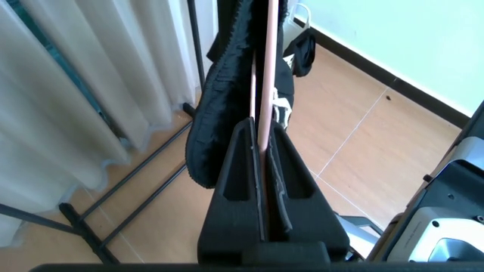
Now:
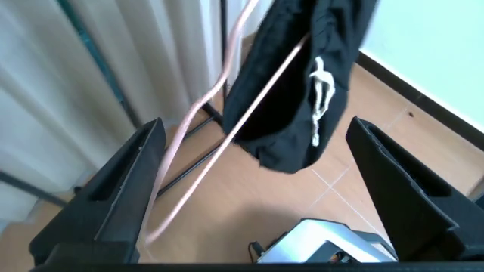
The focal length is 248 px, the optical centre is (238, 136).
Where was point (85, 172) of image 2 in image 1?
[69, 189]
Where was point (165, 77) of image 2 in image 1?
[143, 84]
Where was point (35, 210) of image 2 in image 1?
[20, 232]
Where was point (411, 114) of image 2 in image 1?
[388, 98]
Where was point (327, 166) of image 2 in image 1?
[312, 156]
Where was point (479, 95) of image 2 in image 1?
[448, 73]
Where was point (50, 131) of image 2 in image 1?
[27, 150]
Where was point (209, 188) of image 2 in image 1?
[199, 190]
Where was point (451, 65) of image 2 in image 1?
[420, 47]
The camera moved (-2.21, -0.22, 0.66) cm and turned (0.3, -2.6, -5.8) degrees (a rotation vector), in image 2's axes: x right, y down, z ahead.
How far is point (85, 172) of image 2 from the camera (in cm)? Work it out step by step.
Same point in image 1: (69, 189)
Lens distortion: small
With the camera's turn undone = (69, 189) rotated by (-0.3, 2.6, 5.8) degrees = (80, 172)
Disparity in x = 80 - 85 = -5 px, too small to triangulate
Depth ≈ 116.6 cm
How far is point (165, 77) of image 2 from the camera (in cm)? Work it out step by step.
Same point in image 1: (143, 84)
Lens distortion: small
With the camera's turn undone = (143, 84) rotated by (-0.3, 2.6, 5.8) degrees = (161, 78)
Disparity in x = 161 - 165 = -4 px, too small to triangulate
Depth ≈ 105.1 cm
